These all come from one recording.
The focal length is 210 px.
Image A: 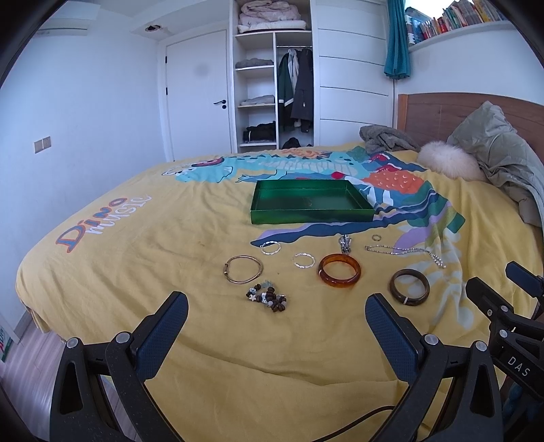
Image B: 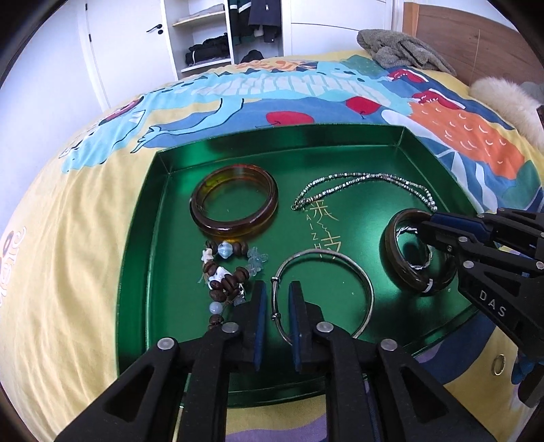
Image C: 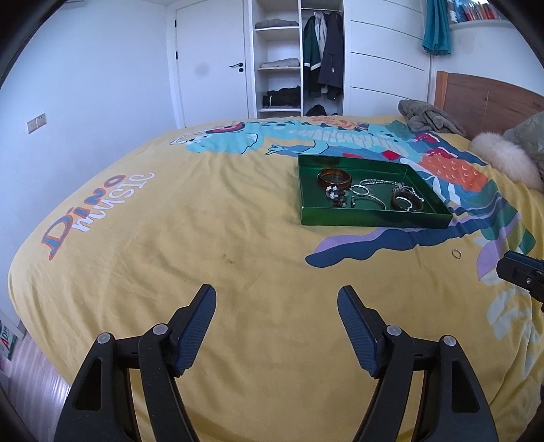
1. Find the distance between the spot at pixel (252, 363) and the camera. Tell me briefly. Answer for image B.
The spot at pixel (252, 363) sits about 6.4 cm away.
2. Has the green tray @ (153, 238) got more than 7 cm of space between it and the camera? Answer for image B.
yep
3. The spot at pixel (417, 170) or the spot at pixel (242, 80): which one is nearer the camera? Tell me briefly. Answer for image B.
The spot at pixel (417, 170).
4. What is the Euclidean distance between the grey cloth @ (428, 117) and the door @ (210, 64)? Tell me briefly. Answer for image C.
Around 214.6 cm, point to point.
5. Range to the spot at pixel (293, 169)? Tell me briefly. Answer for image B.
It's 20.1 cm away.
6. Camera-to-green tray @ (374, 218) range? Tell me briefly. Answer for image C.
Roughly 31.1 cm.
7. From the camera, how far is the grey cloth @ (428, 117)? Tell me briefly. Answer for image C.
About 66.5 cm from the camera.
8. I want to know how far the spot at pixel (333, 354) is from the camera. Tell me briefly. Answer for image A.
Its depth is about 22.1 cm.
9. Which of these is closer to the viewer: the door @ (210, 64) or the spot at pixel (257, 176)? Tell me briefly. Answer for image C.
The spot at pixel (257, 176), by the look of it.
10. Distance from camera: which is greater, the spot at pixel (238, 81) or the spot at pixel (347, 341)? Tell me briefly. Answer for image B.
It would be the spot at pixel (238, 81).
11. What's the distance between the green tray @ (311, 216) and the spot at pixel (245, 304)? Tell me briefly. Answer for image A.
26.3 cm
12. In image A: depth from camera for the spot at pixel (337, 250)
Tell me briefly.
40.0 cm or so.
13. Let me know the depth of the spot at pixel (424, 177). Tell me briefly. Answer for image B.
It's 19.5 cm away.
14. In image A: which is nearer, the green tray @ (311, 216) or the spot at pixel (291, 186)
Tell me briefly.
The green tray @ (311, 216), I think.
